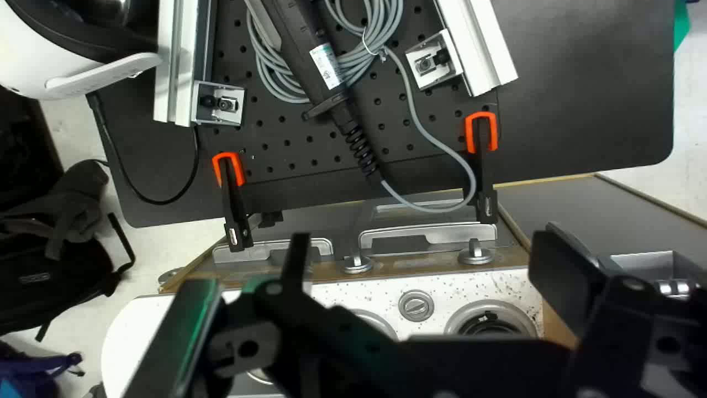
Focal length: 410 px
Question: To pick up the round grey knob at x=416, y=304, how wide is it across? (Unit: centimetres) Use a full sentence.
Answer: A grasp on the round grey knob at x=416, y=304 requires a jaw opening of about 5.2 centimetres.

